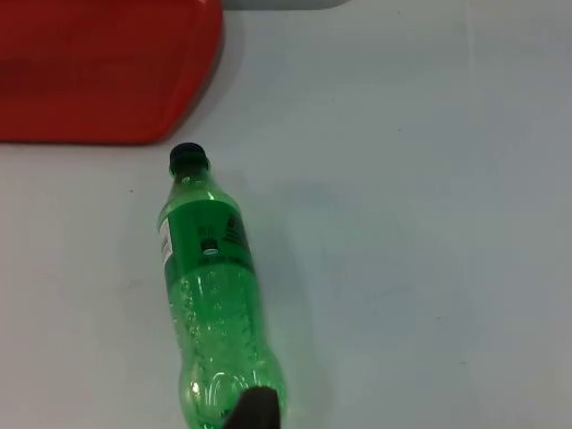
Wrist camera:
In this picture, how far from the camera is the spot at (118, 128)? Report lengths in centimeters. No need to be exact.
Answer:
Around 62 centimetres.
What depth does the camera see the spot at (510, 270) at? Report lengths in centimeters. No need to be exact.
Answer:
It's 48 centimetres away.
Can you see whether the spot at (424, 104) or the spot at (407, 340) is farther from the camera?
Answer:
The spot at (424, 104) is the farther one.
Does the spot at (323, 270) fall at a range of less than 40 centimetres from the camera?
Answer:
No.
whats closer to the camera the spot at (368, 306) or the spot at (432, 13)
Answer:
The spot at (368, 306) is in front.
